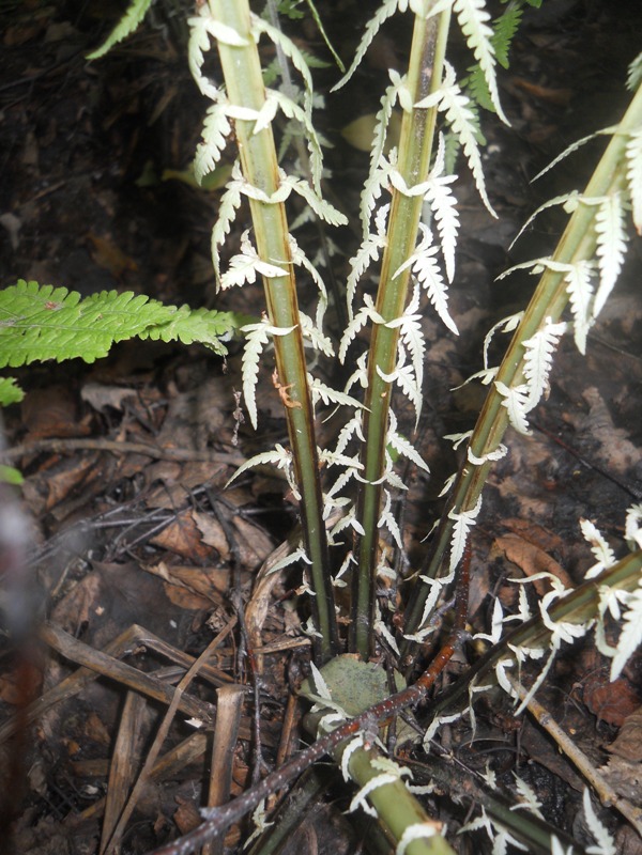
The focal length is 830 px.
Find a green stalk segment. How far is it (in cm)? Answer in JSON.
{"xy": [394, 305], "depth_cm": 32.6}
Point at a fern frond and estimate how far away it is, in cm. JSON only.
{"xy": [460, 126], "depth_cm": 28.2}
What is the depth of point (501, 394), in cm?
34.2
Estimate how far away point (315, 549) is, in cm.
40.8
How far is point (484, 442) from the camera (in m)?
0.36
